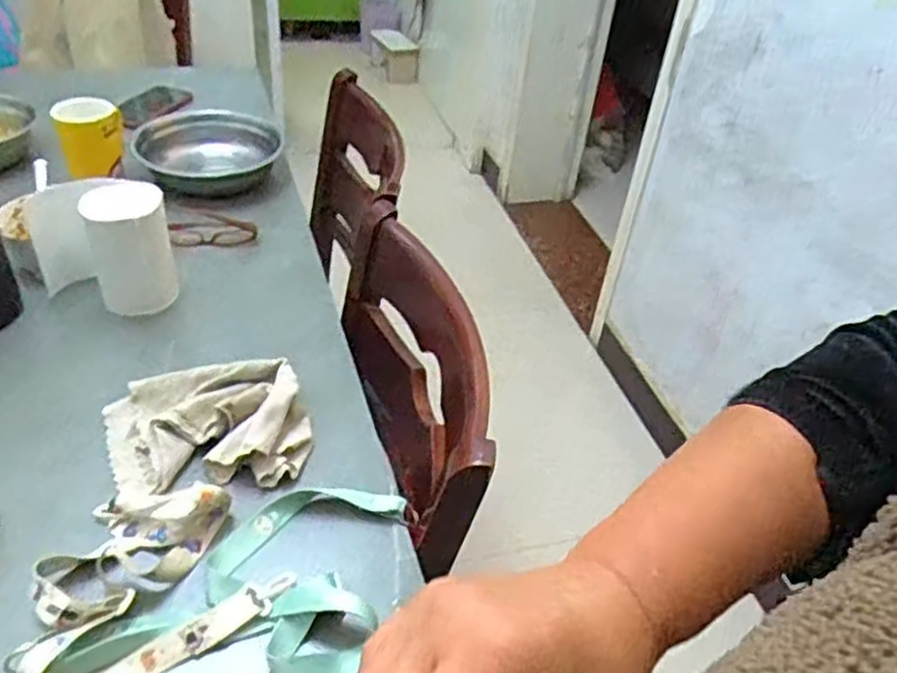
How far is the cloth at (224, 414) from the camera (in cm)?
71.1
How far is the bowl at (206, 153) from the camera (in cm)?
106.9
